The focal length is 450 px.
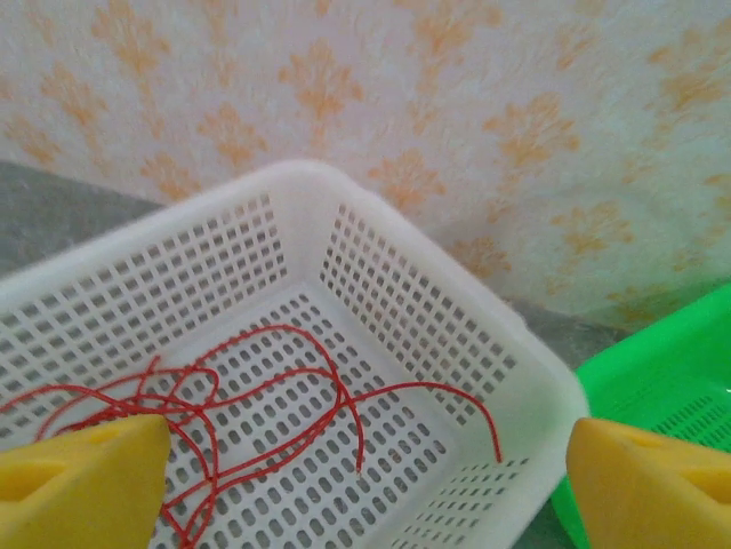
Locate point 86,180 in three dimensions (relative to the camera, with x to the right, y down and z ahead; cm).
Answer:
(-28.2, -9.0, 43.9)

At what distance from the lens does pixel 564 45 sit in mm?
243

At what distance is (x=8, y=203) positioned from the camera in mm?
416

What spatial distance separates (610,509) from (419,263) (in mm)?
220

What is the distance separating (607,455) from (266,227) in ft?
0.97

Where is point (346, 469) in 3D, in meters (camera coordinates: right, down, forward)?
(-0.016, 0.132, 0.297)

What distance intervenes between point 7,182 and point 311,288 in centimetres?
32.4

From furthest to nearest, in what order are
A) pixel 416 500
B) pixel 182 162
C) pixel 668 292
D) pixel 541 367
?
pixel 182 162
pixel 668 292
pixel 416 500
pixel 541 367

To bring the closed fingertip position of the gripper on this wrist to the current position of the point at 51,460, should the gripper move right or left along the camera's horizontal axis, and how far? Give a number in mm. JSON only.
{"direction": "left", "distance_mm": 51}

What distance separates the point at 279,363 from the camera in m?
0.34

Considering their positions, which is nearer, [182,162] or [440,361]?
[440,361]

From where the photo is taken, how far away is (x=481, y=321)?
269 mm

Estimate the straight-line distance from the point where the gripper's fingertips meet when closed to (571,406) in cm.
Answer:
17.5

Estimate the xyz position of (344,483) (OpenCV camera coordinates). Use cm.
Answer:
(-1.7, 13.8, 28.9)

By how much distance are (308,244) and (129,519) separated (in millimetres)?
294

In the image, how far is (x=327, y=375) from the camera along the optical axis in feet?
1.08

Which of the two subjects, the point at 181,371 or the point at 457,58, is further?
the point at 181,371

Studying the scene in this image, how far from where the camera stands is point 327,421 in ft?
1.00

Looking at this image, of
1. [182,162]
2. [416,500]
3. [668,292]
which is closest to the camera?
[416,500]

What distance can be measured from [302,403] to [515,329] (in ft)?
0.52

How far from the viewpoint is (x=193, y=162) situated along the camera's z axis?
0.38m

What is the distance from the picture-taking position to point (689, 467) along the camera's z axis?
0.230 ft

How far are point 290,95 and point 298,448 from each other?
9.49 inches

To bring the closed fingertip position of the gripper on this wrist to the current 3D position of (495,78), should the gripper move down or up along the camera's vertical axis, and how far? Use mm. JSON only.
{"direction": "up", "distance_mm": 151}

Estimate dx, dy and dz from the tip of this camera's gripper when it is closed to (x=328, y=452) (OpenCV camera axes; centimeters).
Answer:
(-2.8, 8.7, 20.6)

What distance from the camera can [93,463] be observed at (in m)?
0.07
